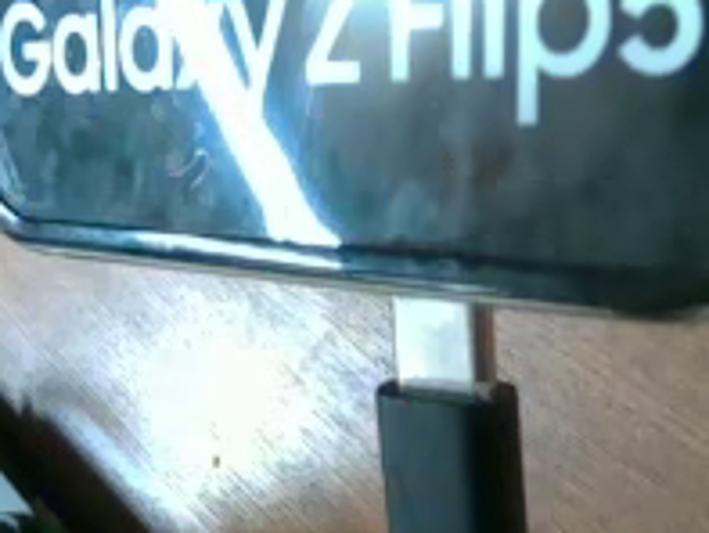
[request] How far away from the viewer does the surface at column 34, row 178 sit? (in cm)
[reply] approx. 9.1 centimetres
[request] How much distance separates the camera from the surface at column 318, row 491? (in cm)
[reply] approx. 38.1 centimetres
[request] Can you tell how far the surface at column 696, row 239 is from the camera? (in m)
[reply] approx. 0.059 metres
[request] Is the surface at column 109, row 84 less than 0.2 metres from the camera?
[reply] yes
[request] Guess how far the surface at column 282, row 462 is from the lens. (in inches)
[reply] approx. 15.5 inches
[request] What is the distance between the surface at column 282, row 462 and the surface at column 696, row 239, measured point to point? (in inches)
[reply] approx. 13.5 inches
